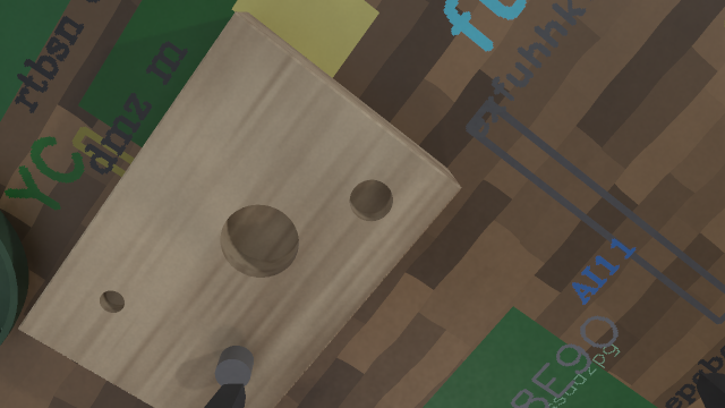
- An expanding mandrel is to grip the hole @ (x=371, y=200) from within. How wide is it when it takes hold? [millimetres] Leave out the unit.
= 11
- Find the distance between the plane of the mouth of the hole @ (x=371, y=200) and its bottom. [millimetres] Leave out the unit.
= 7
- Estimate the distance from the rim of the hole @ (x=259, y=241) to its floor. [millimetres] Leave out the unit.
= 11
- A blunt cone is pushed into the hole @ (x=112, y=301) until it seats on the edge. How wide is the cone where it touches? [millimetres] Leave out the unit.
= 6
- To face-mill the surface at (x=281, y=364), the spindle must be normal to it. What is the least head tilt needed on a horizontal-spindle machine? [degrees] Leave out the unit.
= 90
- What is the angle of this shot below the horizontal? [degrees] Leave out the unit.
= 72
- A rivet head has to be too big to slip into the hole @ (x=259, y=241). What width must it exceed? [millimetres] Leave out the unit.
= 20
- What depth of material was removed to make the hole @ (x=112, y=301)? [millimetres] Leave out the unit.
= 4
